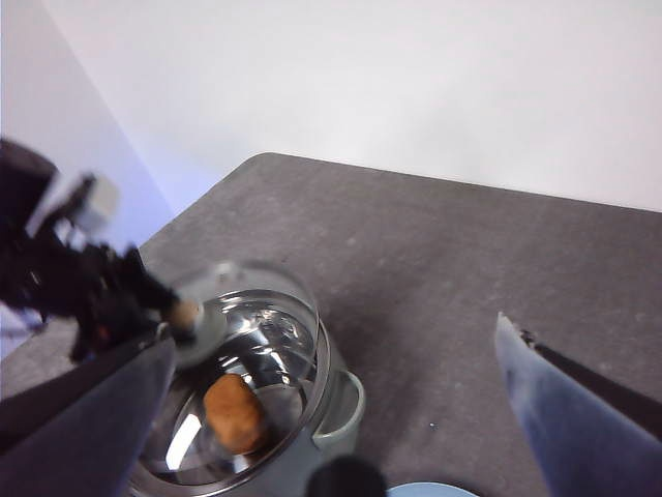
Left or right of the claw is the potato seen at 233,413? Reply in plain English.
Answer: It's left for the potato seen at 233,413.
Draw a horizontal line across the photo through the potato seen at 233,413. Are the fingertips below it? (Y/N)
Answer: N.
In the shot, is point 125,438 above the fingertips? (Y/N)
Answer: N.
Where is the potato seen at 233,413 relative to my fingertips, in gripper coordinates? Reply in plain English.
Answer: It's 0.105 m left, 0.253 m down and 0.261 m forward in the gripper's frame.
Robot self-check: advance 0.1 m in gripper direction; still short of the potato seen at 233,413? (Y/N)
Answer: Y
